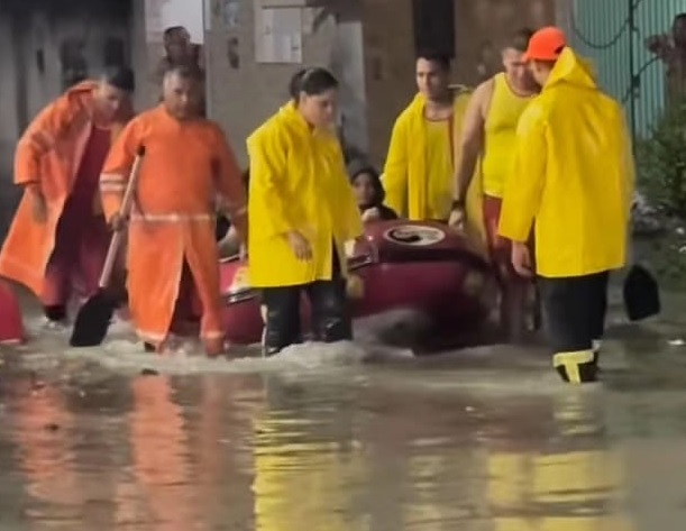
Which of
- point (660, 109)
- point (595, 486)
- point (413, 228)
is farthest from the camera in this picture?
point (660, 109)

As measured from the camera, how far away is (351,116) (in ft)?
70.1

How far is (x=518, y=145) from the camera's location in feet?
39.5

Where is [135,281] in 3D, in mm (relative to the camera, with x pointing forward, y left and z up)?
(13992, 1134, -86)

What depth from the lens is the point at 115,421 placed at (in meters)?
11.4

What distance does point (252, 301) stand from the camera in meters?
14.4

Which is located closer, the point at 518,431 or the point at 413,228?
the point at 518,431

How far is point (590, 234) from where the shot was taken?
469 inches

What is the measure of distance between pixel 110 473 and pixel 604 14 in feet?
35.2

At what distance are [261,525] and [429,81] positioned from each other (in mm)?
6426

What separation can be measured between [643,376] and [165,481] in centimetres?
356

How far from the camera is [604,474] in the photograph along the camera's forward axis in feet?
31.5

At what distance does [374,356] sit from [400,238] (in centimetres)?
85

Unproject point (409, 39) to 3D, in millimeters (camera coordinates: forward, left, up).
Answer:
(21219, -549, 1869)

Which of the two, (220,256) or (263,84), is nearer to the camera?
(220,256)

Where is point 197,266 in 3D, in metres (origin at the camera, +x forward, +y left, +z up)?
(13.70, 0.78, -0.01)

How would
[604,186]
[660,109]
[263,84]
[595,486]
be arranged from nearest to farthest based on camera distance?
[595,486], [604,186], [660,109], [263,84]

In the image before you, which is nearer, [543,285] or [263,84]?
[543,285]

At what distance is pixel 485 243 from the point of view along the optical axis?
14500 mm

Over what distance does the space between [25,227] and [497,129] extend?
340cm

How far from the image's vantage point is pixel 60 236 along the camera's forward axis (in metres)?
15.8

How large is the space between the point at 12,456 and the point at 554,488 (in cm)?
241

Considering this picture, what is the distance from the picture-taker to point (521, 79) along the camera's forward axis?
548 inches
